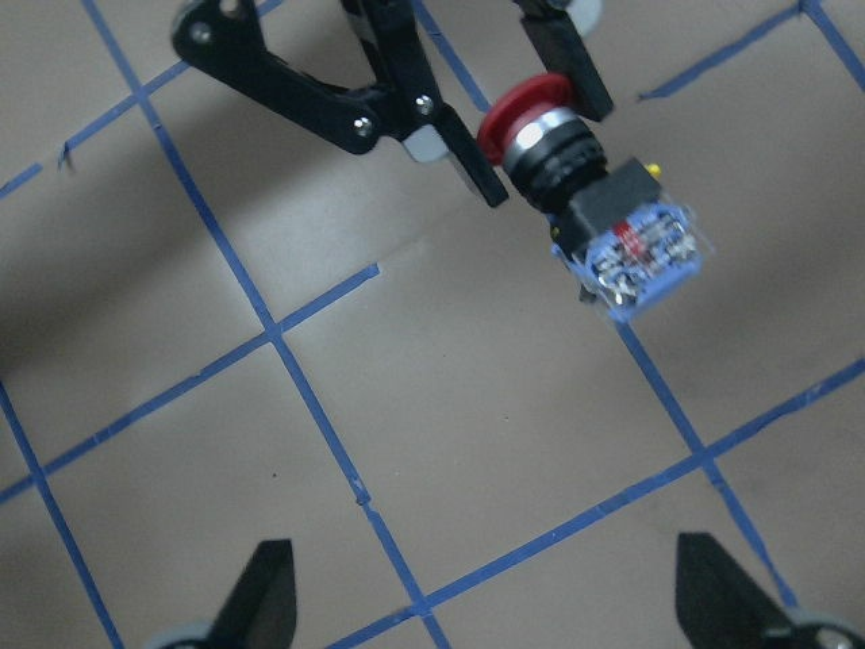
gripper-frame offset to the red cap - 1.4in to the right, 5.9in up and 5.3in forward.
